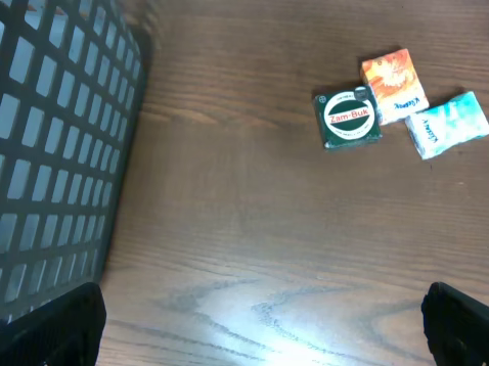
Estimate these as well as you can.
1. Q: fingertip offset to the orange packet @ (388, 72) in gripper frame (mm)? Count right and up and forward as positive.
143, 22, 319
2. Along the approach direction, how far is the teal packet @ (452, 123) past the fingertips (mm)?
277
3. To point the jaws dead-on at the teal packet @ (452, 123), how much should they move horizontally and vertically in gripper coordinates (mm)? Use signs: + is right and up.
206, -24
